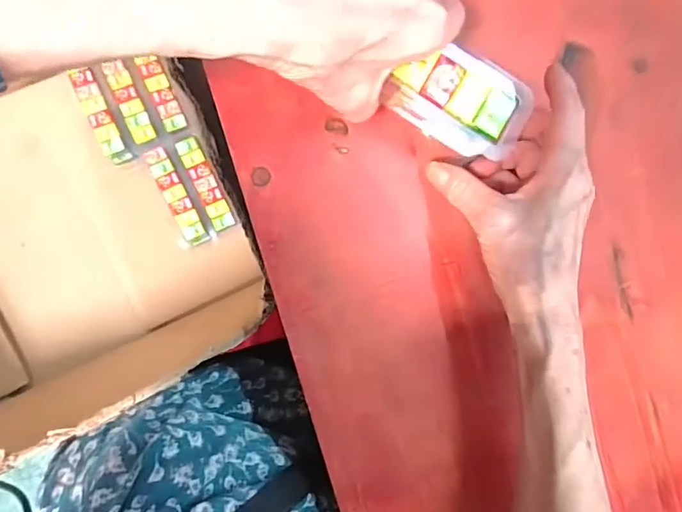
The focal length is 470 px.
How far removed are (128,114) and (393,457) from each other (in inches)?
19.89

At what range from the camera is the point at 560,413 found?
243mm

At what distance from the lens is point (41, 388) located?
0.608 metres

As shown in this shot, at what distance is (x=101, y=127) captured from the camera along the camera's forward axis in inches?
22.45

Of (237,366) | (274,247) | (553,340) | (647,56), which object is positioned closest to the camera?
(553,340)

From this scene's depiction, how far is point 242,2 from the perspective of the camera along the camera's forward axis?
0.573ft

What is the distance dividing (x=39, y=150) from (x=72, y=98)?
0.081 meters

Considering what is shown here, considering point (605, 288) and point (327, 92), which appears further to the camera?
point (605, 288)

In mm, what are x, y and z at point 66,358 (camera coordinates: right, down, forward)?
(-365, 135, 618)

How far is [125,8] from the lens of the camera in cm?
16.3

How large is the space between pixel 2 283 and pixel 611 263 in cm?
68.6

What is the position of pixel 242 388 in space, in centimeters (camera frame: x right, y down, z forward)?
(-8.1, 10.9, 38.4)

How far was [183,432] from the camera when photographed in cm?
32.7

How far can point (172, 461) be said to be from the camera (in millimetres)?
310

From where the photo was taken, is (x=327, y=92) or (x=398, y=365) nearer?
(x=327, y=92)

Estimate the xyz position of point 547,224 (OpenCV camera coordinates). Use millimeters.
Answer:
(110, -17, 248)

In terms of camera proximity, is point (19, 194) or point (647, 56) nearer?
point (647, 56)

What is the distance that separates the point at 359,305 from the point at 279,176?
0.094 m

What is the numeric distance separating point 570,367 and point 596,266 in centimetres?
10.8

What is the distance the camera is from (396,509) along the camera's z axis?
304 millimetres

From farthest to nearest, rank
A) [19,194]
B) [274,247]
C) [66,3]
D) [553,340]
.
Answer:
[19,194]
[274,247]
[553,340]
[66,3]

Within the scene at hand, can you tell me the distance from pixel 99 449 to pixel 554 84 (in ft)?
1.250

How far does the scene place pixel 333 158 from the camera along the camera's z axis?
0.951 feet
